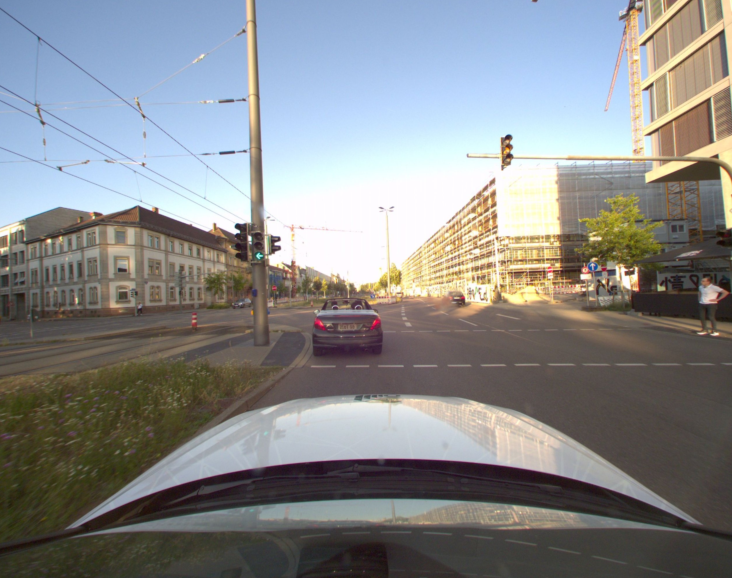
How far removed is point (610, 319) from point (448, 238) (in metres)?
68.2

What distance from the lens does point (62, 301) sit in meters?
43.0

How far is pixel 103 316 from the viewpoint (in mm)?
37260

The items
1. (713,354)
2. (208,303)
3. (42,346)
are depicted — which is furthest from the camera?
(208,303)

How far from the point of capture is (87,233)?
38999 millimetres

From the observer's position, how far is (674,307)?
12066 mm

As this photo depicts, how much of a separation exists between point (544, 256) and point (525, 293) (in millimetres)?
30837

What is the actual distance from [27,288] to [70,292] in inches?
567

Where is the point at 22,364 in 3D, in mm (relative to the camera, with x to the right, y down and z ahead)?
(-8428, 1840, 7206)

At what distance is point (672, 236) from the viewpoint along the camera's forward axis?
33049 millimetres

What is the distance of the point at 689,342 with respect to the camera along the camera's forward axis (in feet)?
25.5

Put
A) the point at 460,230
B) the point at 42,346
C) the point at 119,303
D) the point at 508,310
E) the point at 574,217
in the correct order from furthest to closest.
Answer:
the point at 460,230 > the point at 574,217 > the point at 119,303 > the point at 508,310 > the point at 42,346

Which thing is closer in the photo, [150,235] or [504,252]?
[150,235]

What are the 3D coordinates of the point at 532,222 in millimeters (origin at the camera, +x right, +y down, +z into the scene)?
(28127, -11080, 46414)

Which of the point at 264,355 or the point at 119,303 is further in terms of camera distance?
the point at 119,303

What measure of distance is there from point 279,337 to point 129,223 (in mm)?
42142

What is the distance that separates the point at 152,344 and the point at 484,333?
37.6ft

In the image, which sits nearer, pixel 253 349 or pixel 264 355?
pixel 264 355

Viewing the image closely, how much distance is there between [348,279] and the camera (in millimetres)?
37623

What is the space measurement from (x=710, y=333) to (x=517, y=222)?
139 ft

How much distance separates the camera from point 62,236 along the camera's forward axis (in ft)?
139

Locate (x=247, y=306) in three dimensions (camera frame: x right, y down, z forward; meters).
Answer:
(-20.70, 3.07, 50.34)

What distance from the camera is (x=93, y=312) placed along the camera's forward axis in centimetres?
3838
